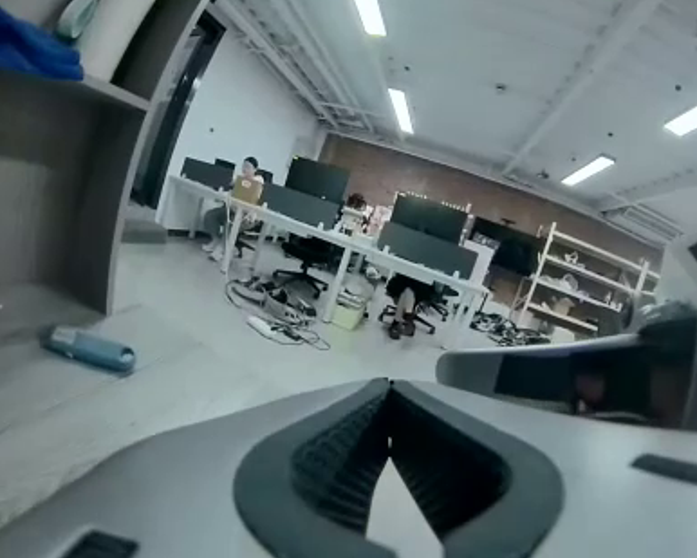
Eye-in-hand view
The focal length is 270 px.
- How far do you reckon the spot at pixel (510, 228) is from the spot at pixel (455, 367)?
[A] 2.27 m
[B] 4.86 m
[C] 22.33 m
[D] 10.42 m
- B
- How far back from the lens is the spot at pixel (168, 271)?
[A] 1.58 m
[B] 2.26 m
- B
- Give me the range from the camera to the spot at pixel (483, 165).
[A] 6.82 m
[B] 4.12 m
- B
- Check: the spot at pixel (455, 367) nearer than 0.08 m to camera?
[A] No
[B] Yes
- A
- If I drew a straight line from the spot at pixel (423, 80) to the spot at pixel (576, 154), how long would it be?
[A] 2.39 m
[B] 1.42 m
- A
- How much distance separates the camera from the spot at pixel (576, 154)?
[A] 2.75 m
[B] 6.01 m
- A
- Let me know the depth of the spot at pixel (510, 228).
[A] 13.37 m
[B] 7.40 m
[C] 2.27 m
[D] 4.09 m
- D
